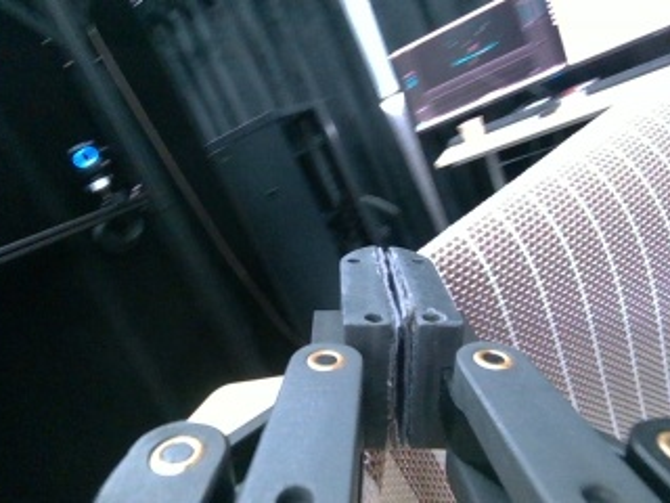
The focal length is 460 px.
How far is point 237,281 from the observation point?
65.07 inches

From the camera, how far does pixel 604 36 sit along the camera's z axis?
1763mm

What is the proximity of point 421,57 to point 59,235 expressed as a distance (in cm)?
156.5

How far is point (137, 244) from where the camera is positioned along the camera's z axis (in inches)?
57.05

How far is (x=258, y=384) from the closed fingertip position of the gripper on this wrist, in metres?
0.706

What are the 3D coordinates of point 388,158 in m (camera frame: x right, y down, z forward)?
(0.261, -0.453, 2.210)

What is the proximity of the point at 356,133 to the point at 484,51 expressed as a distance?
684mm

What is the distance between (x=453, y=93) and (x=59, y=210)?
61.69 inches

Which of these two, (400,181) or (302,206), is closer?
(302,206)

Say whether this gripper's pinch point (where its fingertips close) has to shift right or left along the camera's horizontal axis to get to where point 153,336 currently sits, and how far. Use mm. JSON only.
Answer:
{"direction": "left", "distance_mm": 580}

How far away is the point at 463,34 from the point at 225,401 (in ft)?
5.815

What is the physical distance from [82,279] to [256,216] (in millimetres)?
687

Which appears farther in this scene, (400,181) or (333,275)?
(400,181)

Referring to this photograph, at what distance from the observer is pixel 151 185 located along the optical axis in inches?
57.44

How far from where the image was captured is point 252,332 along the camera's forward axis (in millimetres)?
1663

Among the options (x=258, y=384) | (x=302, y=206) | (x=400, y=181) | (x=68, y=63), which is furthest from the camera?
(x=400, y=181)

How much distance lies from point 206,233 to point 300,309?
498mm

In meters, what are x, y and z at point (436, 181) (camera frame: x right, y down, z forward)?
(0.475, -0.328, 2.116)

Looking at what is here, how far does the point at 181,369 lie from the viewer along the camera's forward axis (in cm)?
148.8

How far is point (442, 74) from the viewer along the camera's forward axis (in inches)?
77.30

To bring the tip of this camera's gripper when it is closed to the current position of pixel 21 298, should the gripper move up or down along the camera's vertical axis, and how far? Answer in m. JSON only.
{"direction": "down", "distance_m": 0.115}

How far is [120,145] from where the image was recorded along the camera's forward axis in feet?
4.617

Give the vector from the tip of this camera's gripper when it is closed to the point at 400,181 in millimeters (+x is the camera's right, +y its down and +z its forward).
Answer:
(311, -348, 2103)

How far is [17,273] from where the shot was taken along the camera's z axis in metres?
1.180

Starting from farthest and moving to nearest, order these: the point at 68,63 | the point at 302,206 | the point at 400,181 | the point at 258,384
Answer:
the point at 400,181 > the point at 302,206 > the point at 68,63 > the point at 258,384

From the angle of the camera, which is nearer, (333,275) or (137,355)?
(137,355)

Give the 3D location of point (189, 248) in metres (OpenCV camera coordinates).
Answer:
(-0.485, -0.011, 1.532)
